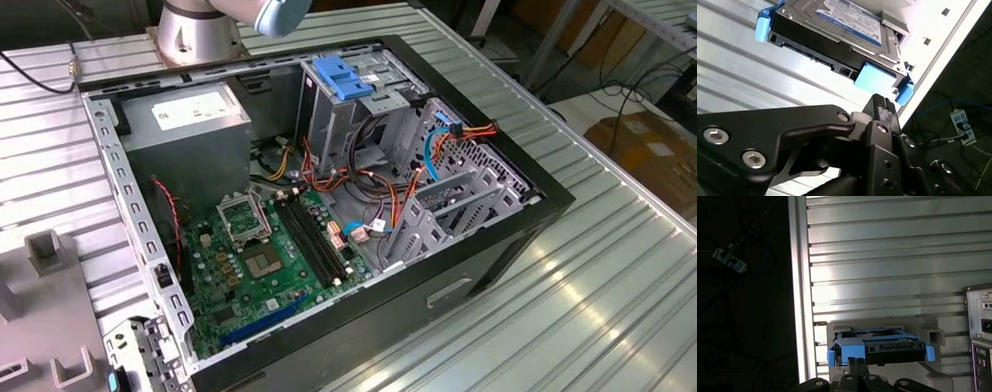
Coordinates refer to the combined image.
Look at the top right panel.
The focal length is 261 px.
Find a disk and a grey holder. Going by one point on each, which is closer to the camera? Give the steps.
Disk: pixel (841, 22), depth ~ 21.1 cm
Grey holder: pixel (893, 24), depth ~ 28.0 cm
Depths: 21.1 < 28.0
Answer: disk
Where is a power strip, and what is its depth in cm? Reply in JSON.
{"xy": [959, 127], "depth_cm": 136.2}
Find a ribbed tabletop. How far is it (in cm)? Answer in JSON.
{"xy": [714, 65], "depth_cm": 35.3}
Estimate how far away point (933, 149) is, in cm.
146.4
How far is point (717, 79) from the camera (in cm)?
36.4
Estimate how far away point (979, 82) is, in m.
1.24
